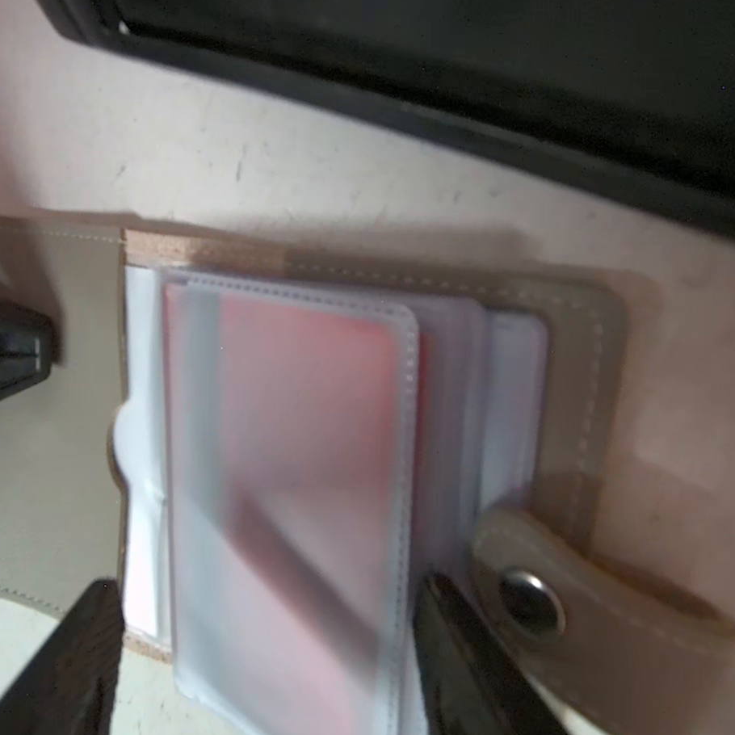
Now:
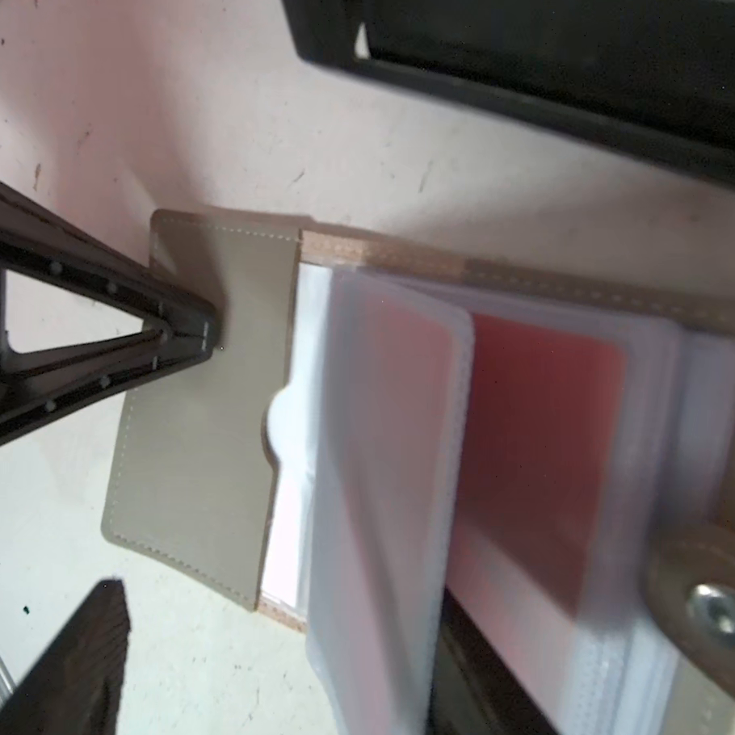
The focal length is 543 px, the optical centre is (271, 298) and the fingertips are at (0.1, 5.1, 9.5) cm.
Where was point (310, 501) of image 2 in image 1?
[159, 523]
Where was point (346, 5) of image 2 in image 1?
out of view
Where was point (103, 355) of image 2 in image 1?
out of view
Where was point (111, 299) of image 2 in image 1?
out of view
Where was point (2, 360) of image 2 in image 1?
out of view
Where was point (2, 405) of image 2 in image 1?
out of view
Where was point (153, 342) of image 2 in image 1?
out of view
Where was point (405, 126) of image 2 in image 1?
[215, 109]
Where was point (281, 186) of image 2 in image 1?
[105, 183]
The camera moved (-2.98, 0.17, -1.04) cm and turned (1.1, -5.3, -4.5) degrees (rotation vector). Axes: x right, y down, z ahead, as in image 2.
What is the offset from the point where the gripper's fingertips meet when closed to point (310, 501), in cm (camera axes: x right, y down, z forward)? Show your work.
Match in image 1: (159, 523)
Lens distortion: small
With the camera's turn undone = (159, 523) rotated by (-1.1, 5.3, 4.5) degrees = (192, 524)
Disparity in x = 192 - 310 = -118 px
Pixels from centre = 192 - 271 = -79 px
Depth = (focal length * move right - pixels from centre * move ahead) / disparity = (543 * (-2.98) - (-79) * (-1.04)) / (-118) = (-1618.14 - 82.16) / (-118) = -1700.3 / (-118) = 14.4 cm
Right of the camera ≈ 1.0 cm
Down from the camera ≈ 5.0 cm
From the fingertips = (right, down, depth) - fingertips = (1.0, 5.0, 14.4) - (0.1, 5.1, 9.5) = (0.9, -0.1, 4.9) cm
Between the fingers? no
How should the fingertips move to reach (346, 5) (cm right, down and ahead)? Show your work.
Match in image 1: out of view, so can't triangulate
Depth ≈ 9.4 cm
Right of the camera ≈ 1.3 cm
Down from the camera ≈ -4.7 cm
From the fingertips = (right, down, depth) - fingertips = (1.3, -4.7, 9.4) - (0.1, 5.1, 9.5) = (1.2, -9.8, -0.1) cm
Between the fingers? no
